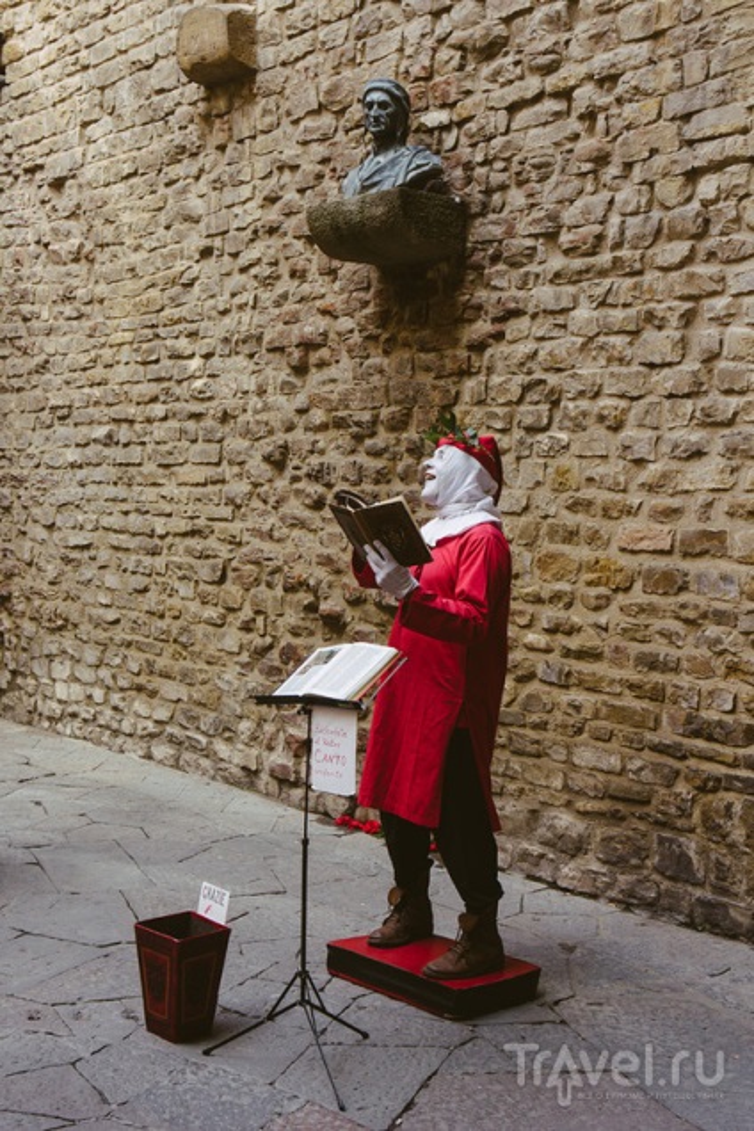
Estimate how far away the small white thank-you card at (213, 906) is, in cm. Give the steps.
Endpoints: (216, 885), (211, 921)
Real size: about 10.1 cm
Size in the image = sqrt((216 - 211)^2 + (921 - 885)^2) = 36 px
Focal length: about 1270 px
Depth = focal length * real size / size in the image = 1270 * 10.1 / 36 = 356.3 cm
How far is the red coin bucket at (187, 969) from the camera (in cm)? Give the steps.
Endpoints: (182, 911), (182, 1044)
Real size: about 36.0 cm
Size in the image = 1044 - 911 = 133 px
Depth = focal length * real size / size in the image = 1270 * 36.0 / 133 = 343.8 cm
